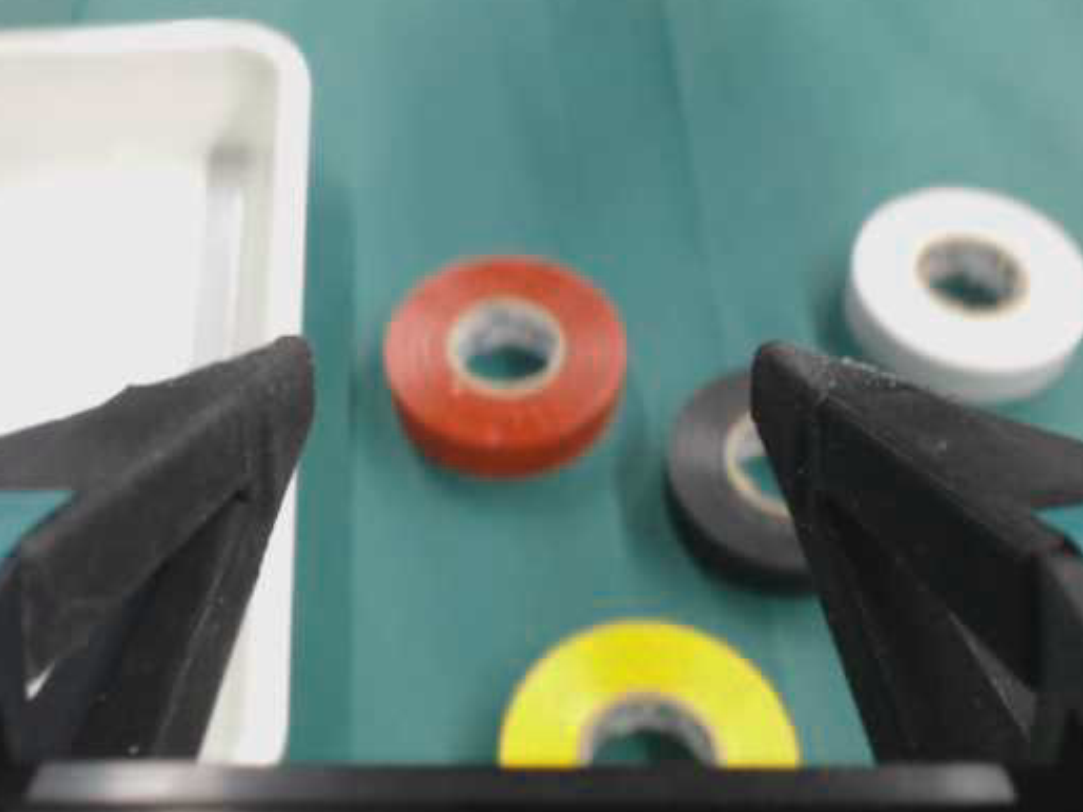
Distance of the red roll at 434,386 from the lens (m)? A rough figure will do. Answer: ~0.40 meters
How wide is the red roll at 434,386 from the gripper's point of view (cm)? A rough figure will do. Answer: ~7 centimeters
